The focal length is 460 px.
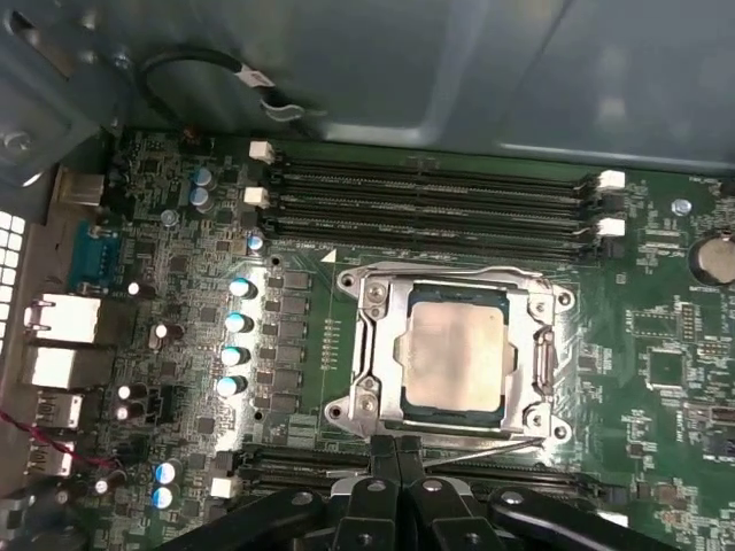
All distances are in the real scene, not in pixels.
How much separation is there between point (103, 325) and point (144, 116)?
9.1 centimetres

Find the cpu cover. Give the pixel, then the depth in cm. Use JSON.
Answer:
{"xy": [380, 344], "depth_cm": 18.8}

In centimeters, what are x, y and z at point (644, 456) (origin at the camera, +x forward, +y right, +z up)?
(18.8, 11.7, -7.3)

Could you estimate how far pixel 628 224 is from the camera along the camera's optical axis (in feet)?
0.662

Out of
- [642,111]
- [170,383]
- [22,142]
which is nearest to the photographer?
[22,142]

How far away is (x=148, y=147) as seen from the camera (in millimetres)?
207

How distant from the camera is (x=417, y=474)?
0.127 metres

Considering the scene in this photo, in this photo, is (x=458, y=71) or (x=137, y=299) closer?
(x=458, y=71)

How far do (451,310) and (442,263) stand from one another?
2.2 cm

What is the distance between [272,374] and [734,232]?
0.697 feet

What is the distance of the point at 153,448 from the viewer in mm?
187

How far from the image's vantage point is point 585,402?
0.626 ft

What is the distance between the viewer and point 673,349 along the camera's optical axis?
19.4 cm

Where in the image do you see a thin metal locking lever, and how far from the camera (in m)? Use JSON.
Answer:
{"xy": [494, 450], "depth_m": 0.186}

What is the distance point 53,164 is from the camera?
0.568ft

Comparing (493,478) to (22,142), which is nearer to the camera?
(22,142)

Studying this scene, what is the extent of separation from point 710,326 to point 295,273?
0.592 ft

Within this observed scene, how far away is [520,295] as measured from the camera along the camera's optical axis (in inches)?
7.51

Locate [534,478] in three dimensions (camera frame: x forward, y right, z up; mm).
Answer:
(184, 69, -80)
